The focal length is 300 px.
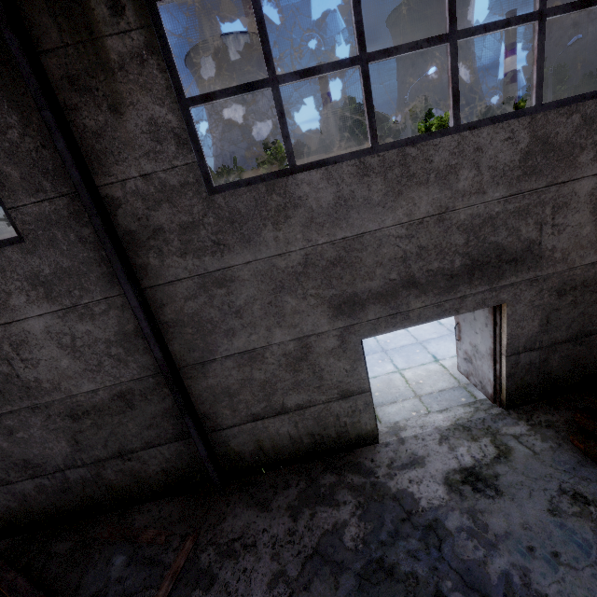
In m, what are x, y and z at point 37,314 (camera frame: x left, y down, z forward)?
(3.62, 0.23, 4.14)

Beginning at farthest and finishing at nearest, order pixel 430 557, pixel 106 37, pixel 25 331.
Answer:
pixel 25 331
pixel 430 557
pixel 106 37

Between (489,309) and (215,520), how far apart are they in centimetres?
578

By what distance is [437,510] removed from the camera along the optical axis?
4.25 m

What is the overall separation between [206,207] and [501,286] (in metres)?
4.54

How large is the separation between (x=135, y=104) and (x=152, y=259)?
181cm

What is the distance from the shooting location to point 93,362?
445 cm

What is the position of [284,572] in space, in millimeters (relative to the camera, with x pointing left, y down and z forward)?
(181, 3660, 3990)

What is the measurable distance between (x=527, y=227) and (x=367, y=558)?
510 centimetres

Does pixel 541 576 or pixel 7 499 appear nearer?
pixel 541 576

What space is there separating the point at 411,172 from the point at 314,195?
133 centimetres

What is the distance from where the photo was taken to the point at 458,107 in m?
3.81

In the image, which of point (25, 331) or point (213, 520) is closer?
point (25, 331)

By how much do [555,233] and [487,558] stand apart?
447cm

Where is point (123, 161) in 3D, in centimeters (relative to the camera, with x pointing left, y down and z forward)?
(212, -166, 362)

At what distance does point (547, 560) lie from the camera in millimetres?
3500

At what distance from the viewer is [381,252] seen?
429 centimetres

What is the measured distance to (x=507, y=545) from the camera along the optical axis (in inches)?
146

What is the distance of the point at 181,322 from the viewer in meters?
4.37

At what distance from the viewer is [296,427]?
17.1ft

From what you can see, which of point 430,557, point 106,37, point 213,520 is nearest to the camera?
point 106,37

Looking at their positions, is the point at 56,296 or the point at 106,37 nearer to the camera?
the point at 106,37

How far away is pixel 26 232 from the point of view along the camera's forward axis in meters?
3.78
